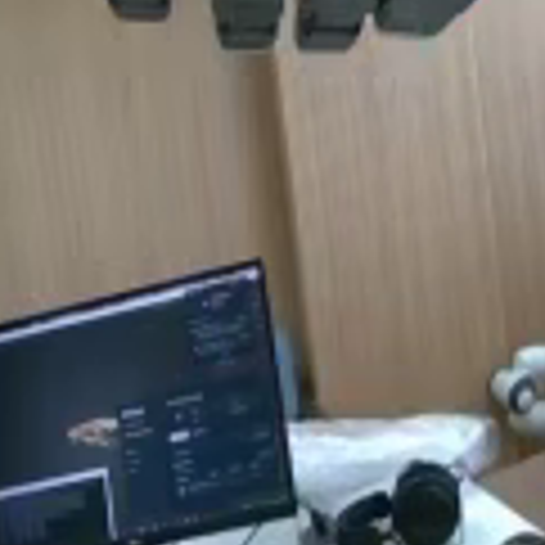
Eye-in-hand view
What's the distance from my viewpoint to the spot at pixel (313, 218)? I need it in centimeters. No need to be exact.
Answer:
Its depth is about 259 cm.
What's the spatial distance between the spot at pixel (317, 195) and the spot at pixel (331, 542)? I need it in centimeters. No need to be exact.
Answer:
Roughly 163 cm in a straight line.
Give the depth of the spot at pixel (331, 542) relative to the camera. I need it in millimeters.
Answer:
It's 1085 mm away.
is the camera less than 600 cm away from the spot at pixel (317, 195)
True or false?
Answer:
True
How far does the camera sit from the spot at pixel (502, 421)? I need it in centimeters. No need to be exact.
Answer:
269 cm from the camera.
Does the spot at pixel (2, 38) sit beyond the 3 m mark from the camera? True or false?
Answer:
False
